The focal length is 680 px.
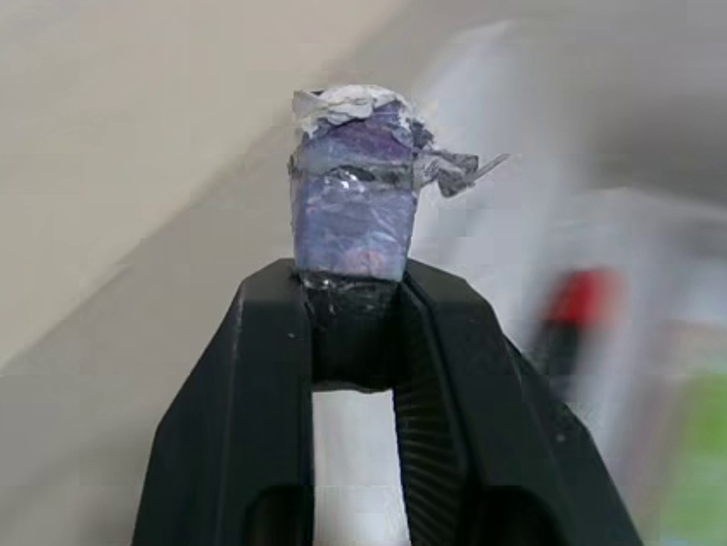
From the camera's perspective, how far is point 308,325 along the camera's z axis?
7.6 centimetres

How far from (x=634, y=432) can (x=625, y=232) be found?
0.10 metres

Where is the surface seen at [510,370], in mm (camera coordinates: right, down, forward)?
(15, 10, 71)

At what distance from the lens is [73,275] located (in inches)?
13.57

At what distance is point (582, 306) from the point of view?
274mm

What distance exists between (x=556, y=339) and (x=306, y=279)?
19.4cm

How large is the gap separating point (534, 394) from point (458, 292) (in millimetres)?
19

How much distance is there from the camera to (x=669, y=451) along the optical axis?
0.23m

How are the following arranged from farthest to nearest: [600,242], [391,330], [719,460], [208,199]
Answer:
[208,199]
[600,242]
[719,460]
[391,330]

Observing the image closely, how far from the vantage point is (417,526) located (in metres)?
0.08

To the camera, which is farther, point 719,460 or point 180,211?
point 180,211

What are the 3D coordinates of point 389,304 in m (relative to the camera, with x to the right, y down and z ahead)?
(0.003, 0.004, 0.090)

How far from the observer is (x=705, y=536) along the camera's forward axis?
209mm

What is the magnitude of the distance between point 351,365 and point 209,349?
22 millimetres

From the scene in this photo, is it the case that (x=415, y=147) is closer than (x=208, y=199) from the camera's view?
Yes

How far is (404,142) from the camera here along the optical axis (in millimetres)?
92

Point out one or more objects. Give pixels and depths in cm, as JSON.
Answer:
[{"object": "small purple taped block", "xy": [351, 194], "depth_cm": 9.0}]

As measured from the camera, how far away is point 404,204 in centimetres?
9.0
